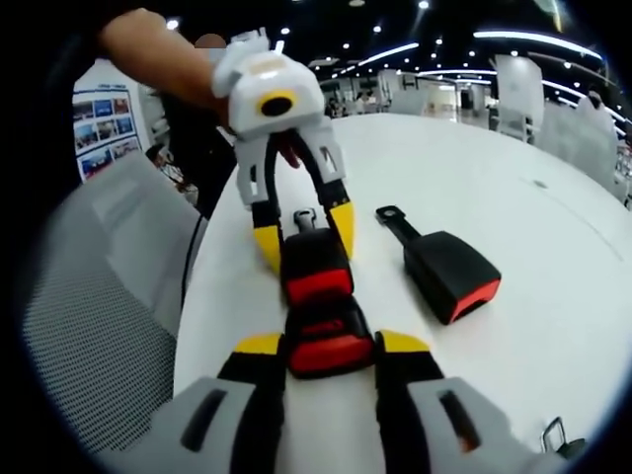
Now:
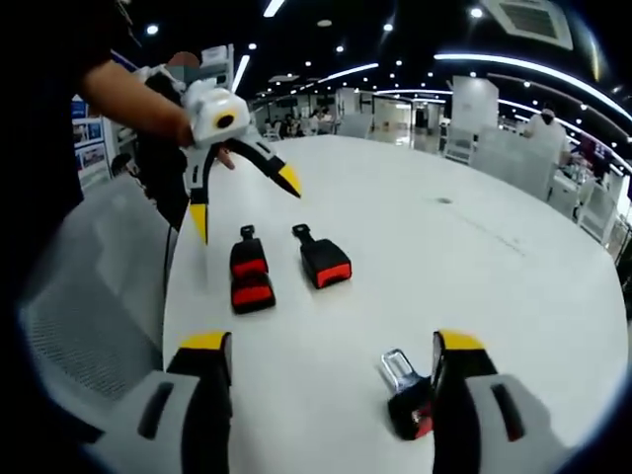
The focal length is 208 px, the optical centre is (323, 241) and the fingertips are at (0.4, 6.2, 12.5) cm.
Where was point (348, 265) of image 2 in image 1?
[497, 281]
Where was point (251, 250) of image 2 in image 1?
[319, 251]
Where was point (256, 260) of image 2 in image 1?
[332, 271]
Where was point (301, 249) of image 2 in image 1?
[407, 249]
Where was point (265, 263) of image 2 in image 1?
[349, 276]
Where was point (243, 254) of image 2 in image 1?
[305, 258]
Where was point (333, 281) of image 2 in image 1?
[471, 309]
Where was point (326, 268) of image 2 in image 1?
[467, 289]
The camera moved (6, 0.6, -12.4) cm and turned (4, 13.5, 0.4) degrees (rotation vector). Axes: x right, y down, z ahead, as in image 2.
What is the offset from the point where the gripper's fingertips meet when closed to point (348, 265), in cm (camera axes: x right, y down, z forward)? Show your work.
In image 1: (497, 281)
Lens distortion: too large to triangulate
Depth ~ 24.9 cm
Right of the camera = (x - centre x) * depth / focal length = (348 - 323) * 24.9 / 208 = 3.0 cm
Down from the camera = (y - centre y) * depth / focal length = (265 - 241) * 24.9 / 208 = 2.9 cm
From the fingertips = (right, down, depth) - fingertips = (3.0, 2.9, 24.9) - (0.4, 6.2, 12.5) = (2.6, -3.3, 12.4) cm
Between the fingers? no
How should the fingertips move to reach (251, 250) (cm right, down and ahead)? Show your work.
In image 1: (319, 251)
Lens distortion: too large to triangulate
Depth ~ 27.3 cm
Right of the camera ~ -9.8 cm
Down from the camera ~ 1.2 cm
From the fingertips = (right, down, depth) - fingertips = (-9.8, 1.2, 27.3) - (0.4, 6.2, 12.5) = (-10.2, -5.0, 14.8) cm
Between the fingers? no
